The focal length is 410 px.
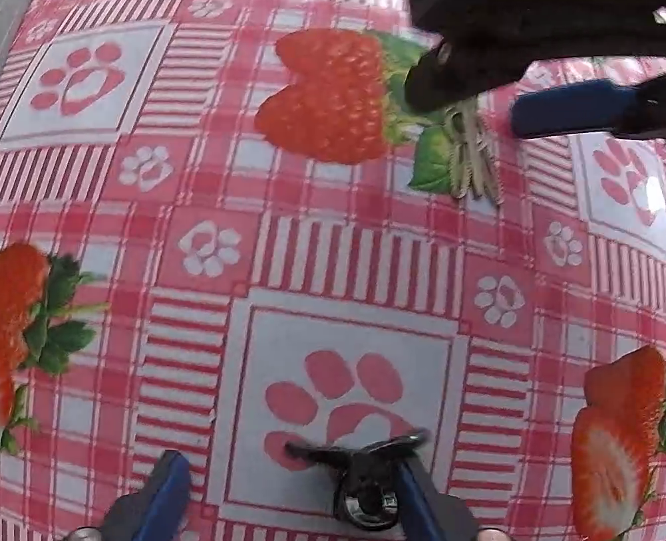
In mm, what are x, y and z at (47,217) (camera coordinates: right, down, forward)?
(-103, -25, 125)

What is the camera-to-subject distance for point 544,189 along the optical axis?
0.15 metres

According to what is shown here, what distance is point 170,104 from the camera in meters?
0.14

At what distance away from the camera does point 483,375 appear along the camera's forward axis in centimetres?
12.7

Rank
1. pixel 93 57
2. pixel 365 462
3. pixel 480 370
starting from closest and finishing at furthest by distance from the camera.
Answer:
pixel 365 462
pixel 480 370
pixel 93 57

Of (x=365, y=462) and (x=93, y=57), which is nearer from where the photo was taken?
(x=365, y=462)

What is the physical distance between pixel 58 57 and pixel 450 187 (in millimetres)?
187

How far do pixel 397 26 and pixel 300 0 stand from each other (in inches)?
1.83

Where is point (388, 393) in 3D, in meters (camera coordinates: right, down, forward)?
(0.018, 0.037, 0.122)

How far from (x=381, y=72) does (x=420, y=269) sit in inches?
3.37

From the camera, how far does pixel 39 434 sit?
0.344 feet

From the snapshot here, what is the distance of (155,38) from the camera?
6.02 inches

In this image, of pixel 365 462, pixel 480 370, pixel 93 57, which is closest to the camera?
pixel 365 462

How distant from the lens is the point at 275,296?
0.13 meters

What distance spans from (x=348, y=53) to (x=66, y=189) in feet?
0.41

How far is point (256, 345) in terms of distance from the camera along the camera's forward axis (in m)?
0.12

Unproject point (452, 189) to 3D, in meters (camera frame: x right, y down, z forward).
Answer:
(0.043, -0.030, 0.144)

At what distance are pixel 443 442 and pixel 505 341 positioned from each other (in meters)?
0.04

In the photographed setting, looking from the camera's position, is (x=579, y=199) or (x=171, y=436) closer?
(x=171, y=436)

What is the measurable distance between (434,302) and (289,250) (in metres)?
0.05

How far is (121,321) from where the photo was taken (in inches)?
4.67

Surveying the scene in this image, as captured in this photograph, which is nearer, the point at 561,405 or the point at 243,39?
the point at 561,405

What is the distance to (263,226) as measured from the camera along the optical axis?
0.13 meters
